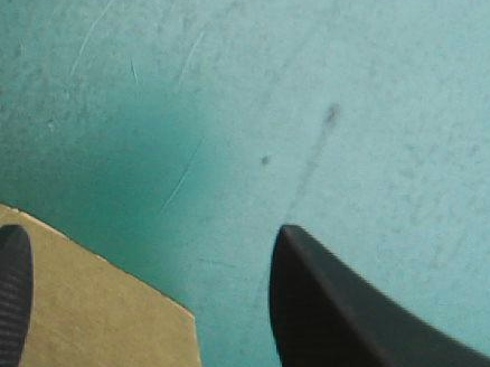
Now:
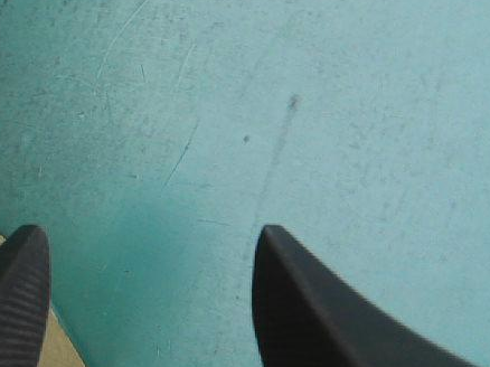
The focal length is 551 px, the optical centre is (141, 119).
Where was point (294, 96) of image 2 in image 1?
[334, 107]
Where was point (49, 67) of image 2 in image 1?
[7, 59]
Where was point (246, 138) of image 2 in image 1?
[266, 159]
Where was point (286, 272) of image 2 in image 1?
on the gripper
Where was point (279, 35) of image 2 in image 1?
[319, 21]
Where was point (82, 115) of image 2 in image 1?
[51, 125]
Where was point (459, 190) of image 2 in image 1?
out of view
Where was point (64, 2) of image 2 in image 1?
out of view
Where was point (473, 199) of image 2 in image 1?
out of view
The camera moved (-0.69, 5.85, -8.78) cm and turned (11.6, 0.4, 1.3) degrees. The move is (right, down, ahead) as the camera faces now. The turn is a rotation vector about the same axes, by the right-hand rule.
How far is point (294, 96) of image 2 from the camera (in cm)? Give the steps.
Same point in image 1: (334, 107)
Lens distortion: small
With the camera's turn undone = (334, 107) rotated by (-11.6, -0.4, -1.3) degrees = (334, 215)
Shift in y = 215 - 96 = 119 px
Pixels from centre = 215 - 119 = 96 px
Depth = (focal length × move down - pixels from centre × move ahead) / shift = (551 × 5.85 - 96 × (-8.78)) / 119 = (3223.35 - (-842.88)) / 119 = 4066.23 / 119 = 34.2 cm
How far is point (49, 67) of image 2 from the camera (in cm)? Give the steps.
Same point in image 1: (7, 59)
Lens distortion: small
With the camera's turn undone = (7, 59) rotated by (-11.6, -0.4, -1.3) degrees = (3, 174)
Shift in y = 174 - 67 = 107 px
Pixels from centre = 174 - 119 = 55 px
Depth = (focal length × move down - pixels from centre × move ahead) / shift = (551 × 5.85 - 55 × (-8.78)) / 107 = (3223.35 - (-482.9)) / 107 = 3706.25 / 107 = 34.6 cm
